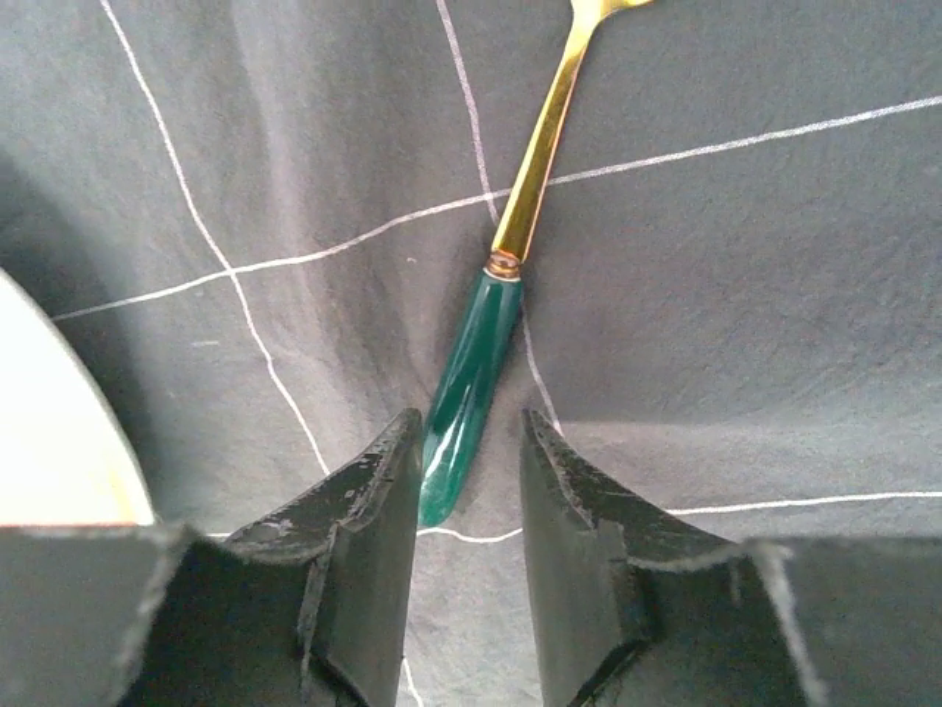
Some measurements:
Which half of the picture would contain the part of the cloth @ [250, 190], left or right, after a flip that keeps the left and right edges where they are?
Left.
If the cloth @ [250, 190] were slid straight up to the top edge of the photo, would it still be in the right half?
No.
